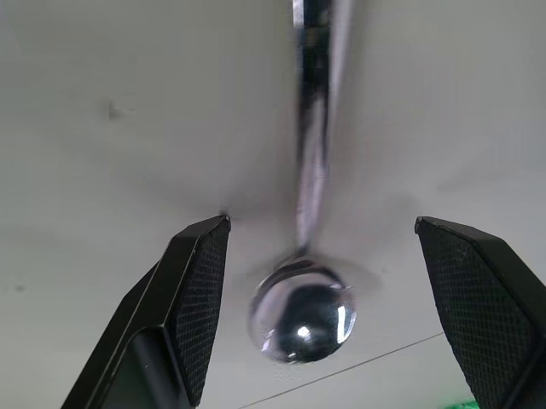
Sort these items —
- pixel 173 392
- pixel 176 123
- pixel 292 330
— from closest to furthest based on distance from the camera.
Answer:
pixel 173 392
pixel 176 123
pixel 292 330

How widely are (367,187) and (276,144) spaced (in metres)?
0.03

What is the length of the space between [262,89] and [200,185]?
3.3cm

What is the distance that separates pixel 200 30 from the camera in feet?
0.23

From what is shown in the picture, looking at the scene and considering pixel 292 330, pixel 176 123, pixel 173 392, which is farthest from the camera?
pixel 292 330

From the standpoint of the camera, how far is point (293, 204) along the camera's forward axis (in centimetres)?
10.6

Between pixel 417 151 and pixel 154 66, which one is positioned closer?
pixel 154 66

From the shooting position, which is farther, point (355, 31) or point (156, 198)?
point (156, 198)

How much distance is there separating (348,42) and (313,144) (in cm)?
2.6

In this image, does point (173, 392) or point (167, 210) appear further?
point (167, 210)

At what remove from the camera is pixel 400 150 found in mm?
99

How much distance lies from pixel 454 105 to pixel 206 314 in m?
0.09

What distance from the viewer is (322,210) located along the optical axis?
0.361 feet

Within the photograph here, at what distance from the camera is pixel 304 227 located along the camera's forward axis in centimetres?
11.4

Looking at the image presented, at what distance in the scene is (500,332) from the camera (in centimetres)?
6.3

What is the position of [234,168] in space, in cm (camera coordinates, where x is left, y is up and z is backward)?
(1.0, 1.0, -9.4)

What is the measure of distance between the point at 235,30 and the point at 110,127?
0.125 feet

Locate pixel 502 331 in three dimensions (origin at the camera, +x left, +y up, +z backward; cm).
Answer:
(-4.4, -2.4, -6.2)

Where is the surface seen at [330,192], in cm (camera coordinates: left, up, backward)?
(-1.9, 0.4, -10.5)

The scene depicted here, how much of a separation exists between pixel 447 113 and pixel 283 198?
0.174 ft

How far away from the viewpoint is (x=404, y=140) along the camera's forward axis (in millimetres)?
97

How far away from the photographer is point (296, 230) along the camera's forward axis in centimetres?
11.6

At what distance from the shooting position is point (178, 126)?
85mm
